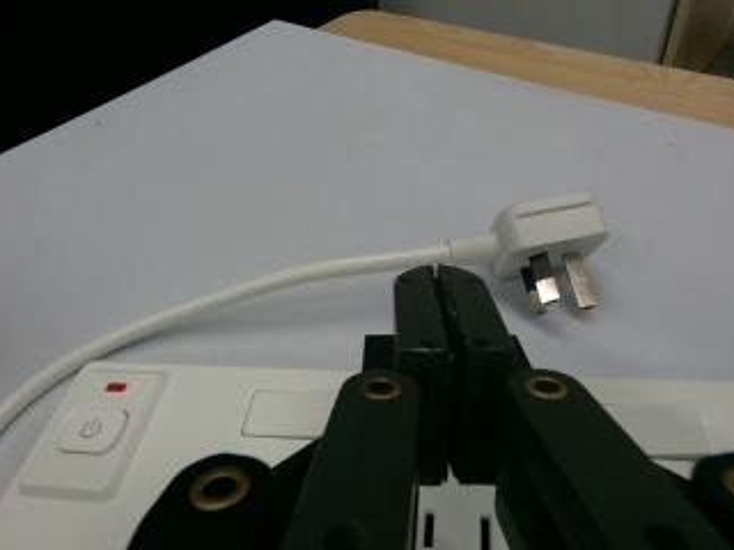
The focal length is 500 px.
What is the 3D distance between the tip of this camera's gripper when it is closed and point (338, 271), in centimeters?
7.2

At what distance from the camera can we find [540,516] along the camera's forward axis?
6.3cm

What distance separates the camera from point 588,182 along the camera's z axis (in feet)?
0.73

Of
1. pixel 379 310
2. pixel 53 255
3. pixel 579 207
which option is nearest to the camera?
pixel 579 207

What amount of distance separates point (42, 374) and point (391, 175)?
0.17m

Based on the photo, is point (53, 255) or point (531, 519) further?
point (53, 255)

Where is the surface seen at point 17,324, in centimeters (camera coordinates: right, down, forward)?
(-14.9, 2.1, 21.9)

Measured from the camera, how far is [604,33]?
3.881ft

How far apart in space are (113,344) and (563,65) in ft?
1.09

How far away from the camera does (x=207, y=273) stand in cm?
22.1

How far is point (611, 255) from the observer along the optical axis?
191 mm

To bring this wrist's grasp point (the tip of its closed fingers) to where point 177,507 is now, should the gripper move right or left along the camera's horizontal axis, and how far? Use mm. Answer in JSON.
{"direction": "left", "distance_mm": 35}

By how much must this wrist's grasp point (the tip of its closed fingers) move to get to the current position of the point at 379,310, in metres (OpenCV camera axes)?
(-0.009, 0.007, 0.080)

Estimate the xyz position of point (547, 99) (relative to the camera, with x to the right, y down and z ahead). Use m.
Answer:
(0.103, -0.100, 0.278)

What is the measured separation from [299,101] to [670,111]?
0.745 feet

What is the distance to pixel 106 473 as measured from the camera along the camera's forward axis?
13.4cm

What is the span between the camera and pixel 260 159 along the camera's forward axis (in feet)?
0.92

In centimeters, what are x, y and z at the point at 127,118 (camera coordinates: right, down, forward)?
(-16.1, -10.6, 34.2)

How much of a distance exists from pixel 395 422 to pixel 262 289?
0.421 feet

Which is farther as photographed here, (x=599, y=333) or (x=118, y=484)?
(x=599, y=333)

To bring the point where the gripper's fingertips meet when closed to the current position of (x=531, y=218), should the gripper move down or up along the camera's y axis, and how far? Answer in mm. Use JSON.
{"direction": "up", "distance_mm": 25}

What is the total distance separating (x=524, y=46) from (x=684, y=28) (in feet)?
3.32

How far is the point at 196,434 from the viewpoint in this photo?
5.46 inches

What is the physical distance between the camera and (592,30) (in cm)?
119.4

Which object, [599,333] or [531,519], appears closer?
[531,519]

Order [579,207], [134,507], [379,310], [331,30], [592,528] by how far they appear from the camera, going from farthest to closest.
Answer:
[331,30] → [379,310] → [579,207] → [134,507] → [592,528]

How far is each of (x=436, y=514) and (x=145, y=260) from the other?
0.591 ft
